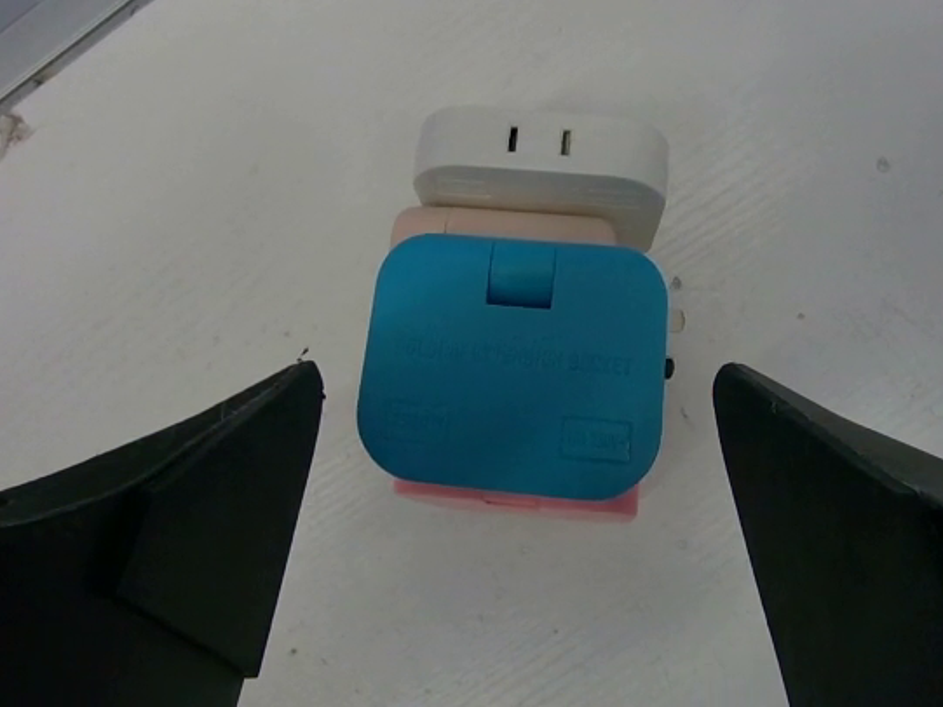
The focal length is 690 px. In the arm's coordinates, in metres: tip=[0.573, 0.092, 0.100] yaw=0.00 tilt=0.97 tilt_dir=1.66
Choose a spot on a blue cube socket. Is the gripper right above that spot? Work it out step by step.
Blue cube socket: at (515, 366)
Where the gripper would land: (516, 382)
Offset right in the picture: about 0.000 m
Offset up in the picture: about 0.003 m
Picture right, in the arm's axes = (cos(yaw), sin(yaw)) = (cos(0.00), sin(0.00)) = (1.000, 0.000)
Picture up, in the arm's axes = (-sin(yaw), cos(yaw)) = (0.000, 1.000)
Move = offset right * picture right + offset up * picture up = 0.000 * (1.000, 0.000) + 0.003 * (0.000, 1.000) = (0.000, 0.003) m
Goal = tip + move = (0.573, 0.092) + (0.000, 0.003) = (0.573, 0.095) m
Length of the move = sqrt(0.000^2 + 0.003^2) = 0.003 m
Lined up (within 0.02 m)? 0.003 < 0.02, so yes
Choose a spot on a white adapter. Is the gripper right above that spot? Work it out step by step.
White adapter: at (616, 171)
Where the gripper would land: (516, 382)
Offset right in the picture: about 0.022 m
Offset up in the picture: about 0.049 m
Picture right, in the arm's axes = (cos(yaw), sin(yaw)) = (cos(0.00), sin(0.00)) = (1.000, 0.000)
Picture up, in the arm's axes = (-sin(yaw), cos(yaw)) = (0.000, 1.000)
Move = offset right * picture right + offset up * picture up = 0.022 * (1.000, 0.000) + 0.049 * (0.000, 1.000) = (0.022, 0.049) m
Goal = tip + move = (0.573, 0.092) + (0.022, 0.049) = (0.595, 0.141) m
Length of the move = sqrt(0.022^2 + 0.049^2) = 0.054 m
Lined up (within 0.02 m)? 0.054 >= 0.02, so no
